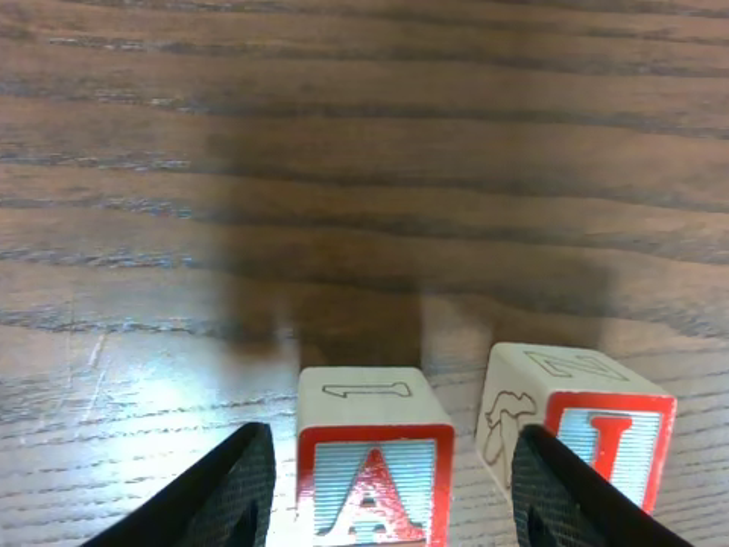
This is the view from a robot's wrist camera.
distance from the spot at pixel x=652, y=298 to the spot at pixel x=120, y=120 in cm?
roughly 13.3 cm
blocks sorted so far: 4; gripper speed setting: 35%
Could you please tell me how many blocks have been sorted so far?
So far, 4 blocks have been sorted.
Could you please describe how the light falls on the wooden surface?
Light reflects off the lower left of the wooden surface, while a dark shadow falls across the middle.
Is the block located at x=374, y=445 out past 5 cm from the camera?
yep
The spot at pixel x=439, y=38 from the spot at pixel x=114, y=435, distance in cm?
roughly 11.5 cm
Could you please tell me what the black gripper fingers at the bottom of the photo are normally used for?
They are normally used for grasping and holding objects.
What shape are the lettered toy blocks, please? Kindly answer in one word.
Cube
Distance between the block located at x=374, y=445 and the spot at pixel x=342, y=514 please
I need it in cm.
roughly 1.4 cm
